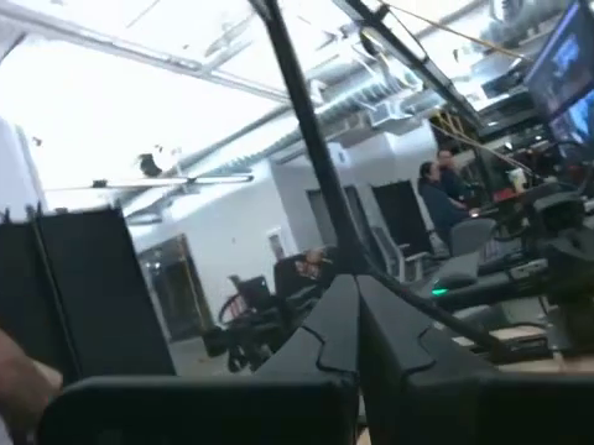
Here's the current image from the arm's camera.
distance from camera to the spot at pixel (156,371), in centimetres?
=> about 231.1 cm
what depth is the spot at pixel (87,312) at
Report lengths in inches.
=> about 83.8 in
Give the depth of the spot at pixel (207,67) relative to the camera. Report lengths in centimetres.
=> about 342.5 cm
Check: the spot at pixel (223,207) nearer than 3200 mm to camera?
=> no
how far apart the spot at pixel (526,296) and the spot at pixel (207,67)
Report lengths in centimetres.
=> about 315.0 cm
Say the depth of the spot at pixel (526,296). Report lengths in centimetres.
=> about 100.7 cm
